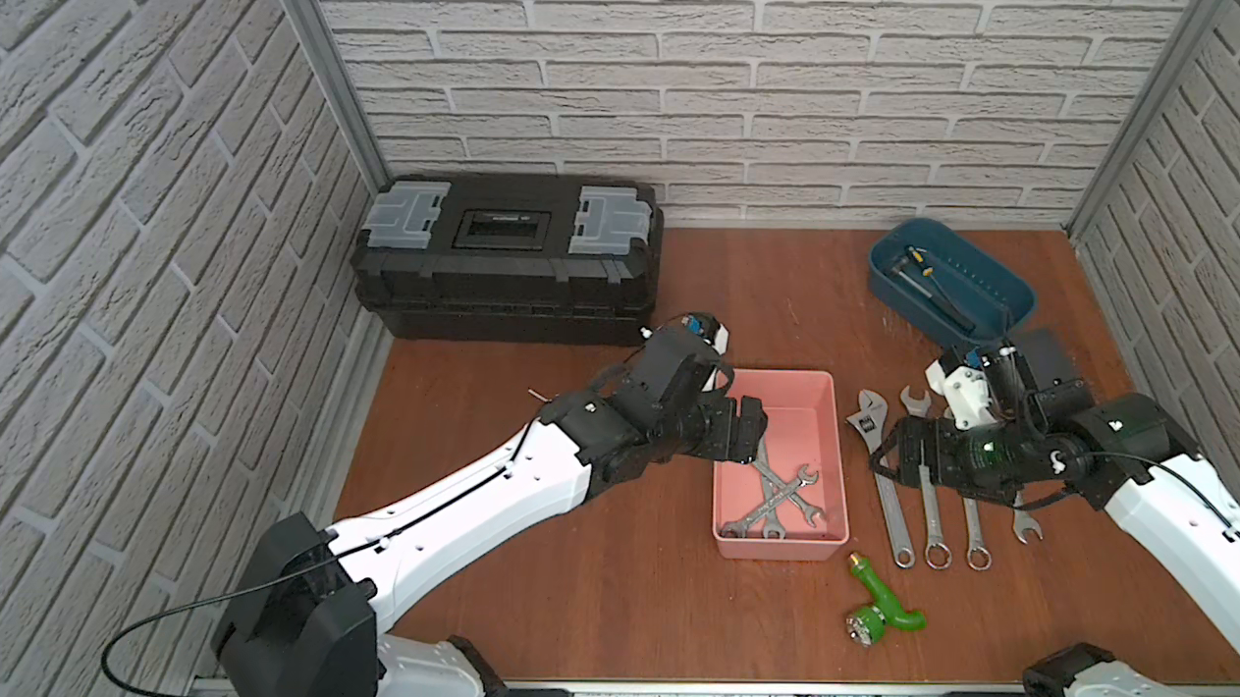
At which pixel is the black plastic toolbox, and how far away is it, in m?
(586, 258), 0.930 m
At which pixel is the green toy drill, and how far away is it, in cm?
(866, 626), 79.2 cm
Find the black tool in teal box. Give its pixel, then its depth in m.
(912, 263), 1.170 m
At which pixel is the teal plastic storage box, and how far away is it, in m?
(971, 304), 1.142 m
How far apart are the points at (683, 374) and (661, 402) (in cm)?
3.0
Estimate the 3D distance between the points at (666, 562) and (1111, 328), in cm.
82.1
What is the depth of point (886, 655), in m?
0.809
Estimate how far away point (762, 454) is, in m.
0.952
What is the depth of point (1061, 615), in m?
0.840
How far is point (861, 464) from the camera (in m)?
0.953
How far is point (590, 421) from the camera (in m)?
0.577
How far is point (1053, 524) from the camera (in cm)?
90.4
